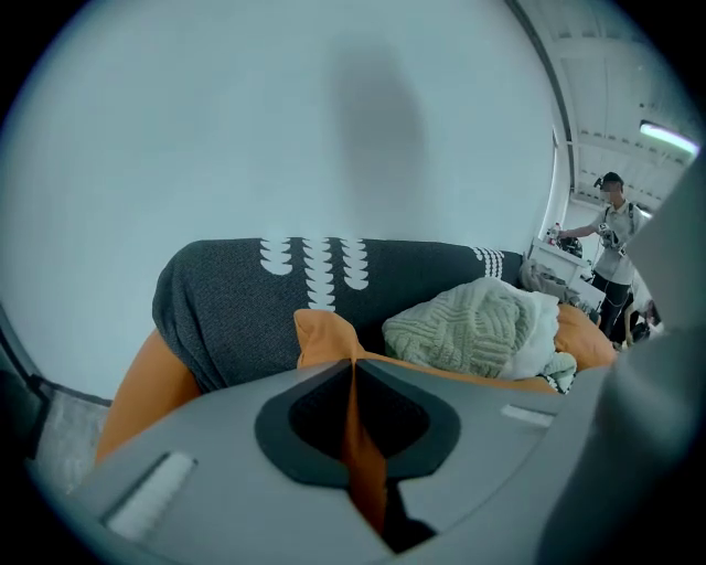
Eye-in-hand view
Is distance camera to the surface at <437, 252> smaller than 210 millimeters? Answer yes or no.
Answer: No
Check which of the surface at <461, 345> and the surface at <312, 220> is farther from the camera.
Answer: The surface at <312, 220>
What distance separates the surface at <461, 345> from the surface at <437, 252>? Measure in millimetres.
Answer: 251 millimeters
